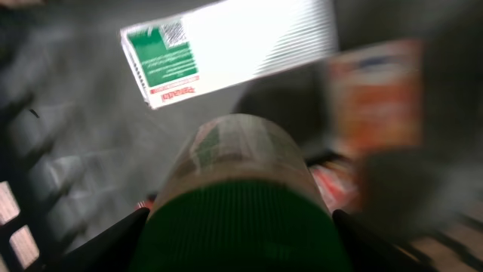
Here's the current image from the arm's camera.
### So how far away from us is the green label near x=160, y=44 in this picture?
151 mm

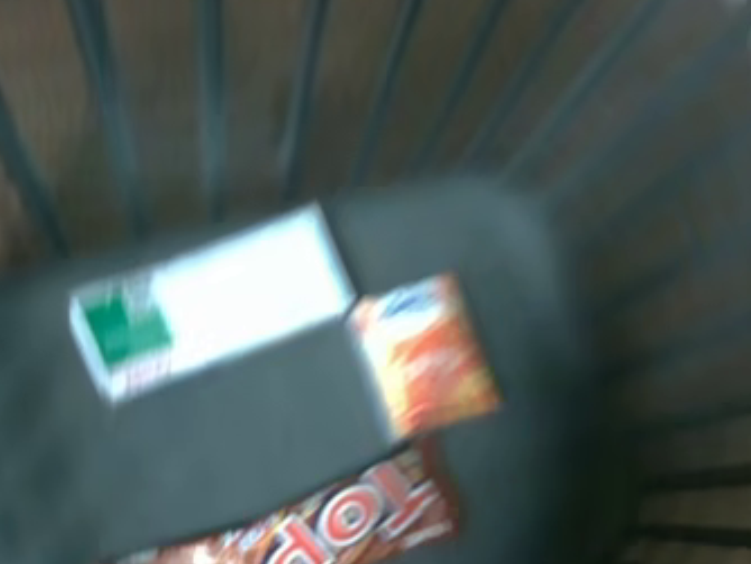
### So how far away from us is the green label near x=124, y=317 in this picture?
343 mm

